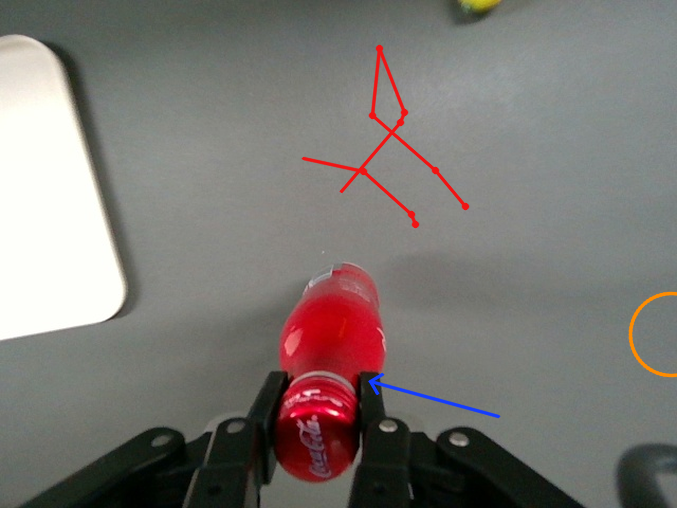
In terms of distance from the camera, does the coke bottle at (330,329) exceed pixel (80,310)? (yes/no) No
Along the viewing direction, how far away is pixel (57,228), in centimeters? 38.3 centimeters
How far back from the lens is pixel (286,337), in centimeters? 17.4 centimeters
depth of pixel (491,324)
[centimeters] 38.8 centimeters
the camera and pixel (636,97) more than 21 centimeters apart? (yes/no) Yes
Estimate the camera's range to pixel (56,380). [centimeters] 41.1 centimeters
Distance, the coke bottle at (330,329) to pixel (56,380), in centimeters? 39.1 centimeters
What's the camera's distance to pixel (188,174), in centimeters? 37.5 centimeters
